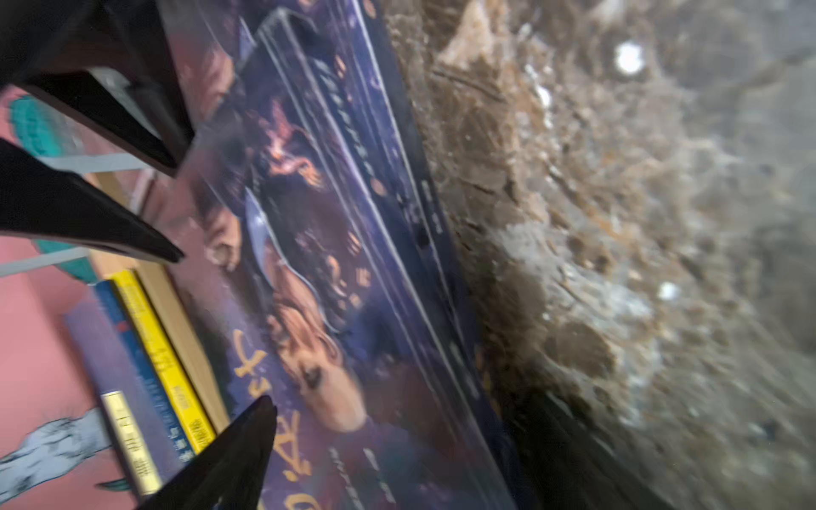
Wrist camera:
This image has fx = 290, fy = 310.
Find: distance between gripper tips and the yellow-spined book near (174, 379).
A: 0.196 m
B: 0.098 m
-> A
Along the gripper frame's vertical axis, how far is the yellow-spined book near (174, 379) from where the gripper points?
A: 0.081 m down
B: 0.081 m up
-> A
